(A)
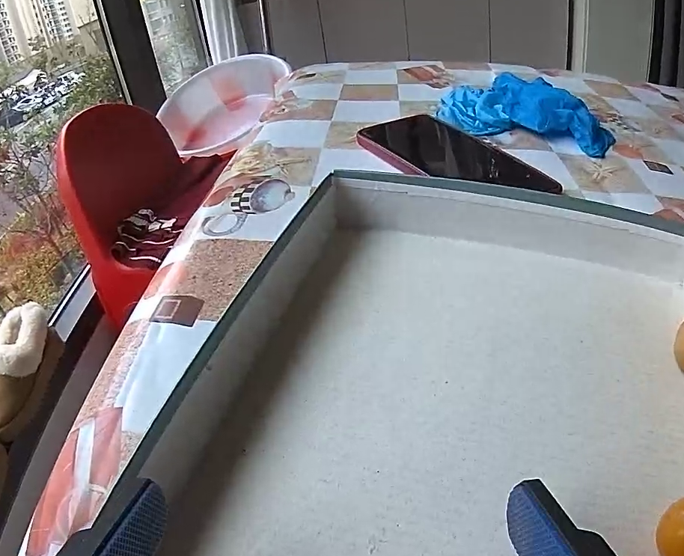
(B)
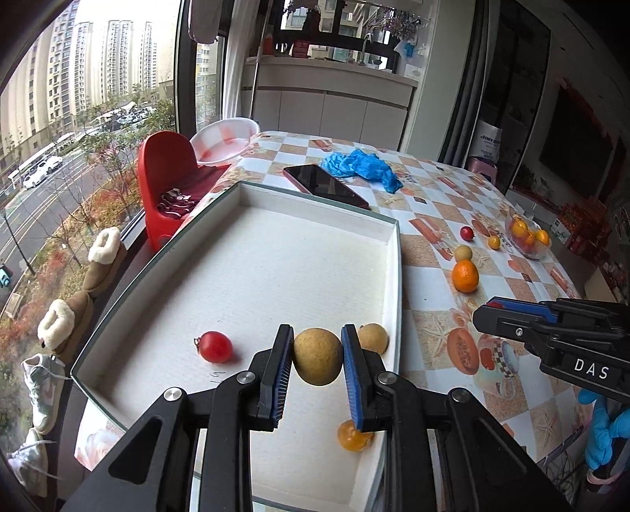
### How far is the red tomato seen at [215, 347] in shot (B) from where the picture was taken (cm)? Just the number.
14.8

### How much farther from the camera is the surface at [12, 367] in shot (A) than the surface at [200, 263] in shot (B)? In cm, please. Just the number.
39.5

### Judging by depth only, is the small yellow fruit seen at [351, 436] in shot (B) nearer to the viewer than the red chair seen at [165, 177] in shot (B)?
yep

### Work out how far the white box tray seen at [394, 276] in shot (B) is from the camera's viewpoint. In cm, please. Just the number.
22.8

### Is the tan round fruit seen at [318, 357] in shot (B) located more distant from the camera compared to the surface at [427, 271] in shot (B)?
nope

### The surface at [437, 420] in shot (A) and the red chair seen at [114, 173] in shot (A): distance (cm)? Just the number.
83.9

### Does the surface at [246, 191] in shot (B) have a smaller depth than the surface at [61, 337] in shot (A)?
yep

